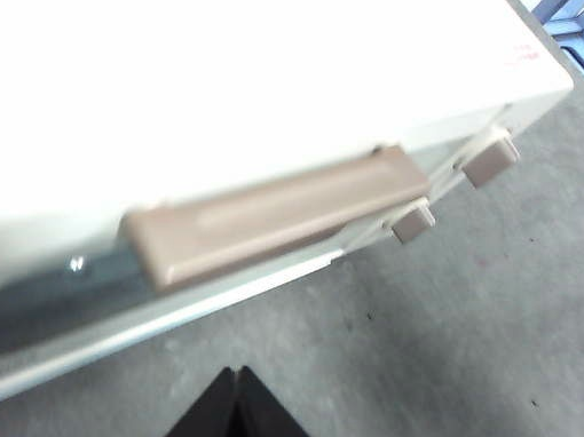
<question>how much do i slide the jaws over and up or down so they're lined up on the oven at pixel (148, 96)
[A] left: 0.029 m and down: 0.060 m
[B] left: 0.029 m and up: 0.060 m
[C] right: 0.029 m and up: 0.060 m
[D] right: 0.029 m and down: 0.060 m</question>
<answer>[B] left: 0.029 m and up: 0.060 m</answer>
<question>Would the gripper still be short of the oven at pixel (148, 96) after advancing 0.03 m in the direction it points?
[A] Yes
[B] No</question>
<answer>[A] Yes</answer>
